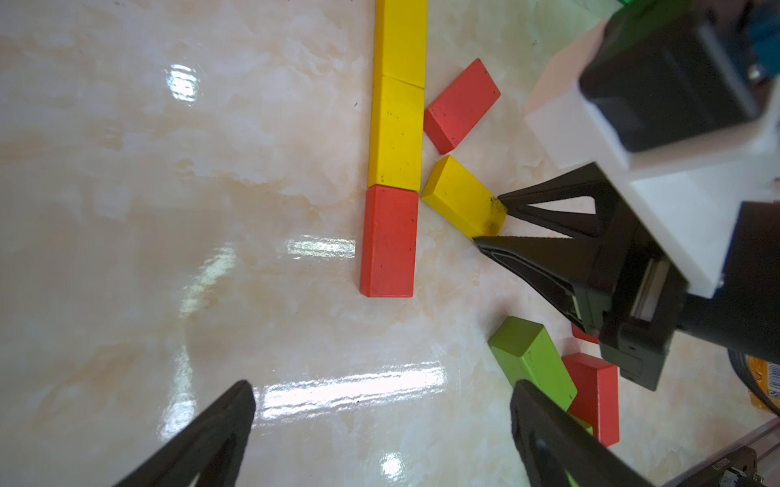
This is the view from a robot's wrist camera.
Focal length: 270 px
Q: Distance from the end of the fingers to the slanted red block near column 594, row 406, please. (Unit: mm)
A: 207mm
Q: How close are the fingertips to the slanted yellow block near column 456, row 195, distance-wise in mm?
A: 120mm
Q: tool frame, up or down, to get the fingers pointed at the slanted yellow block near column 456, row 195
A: up
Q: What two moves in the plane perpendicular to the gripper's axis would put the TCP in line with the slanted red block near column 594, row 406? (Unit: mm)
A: right: 159mm; down: 113mm
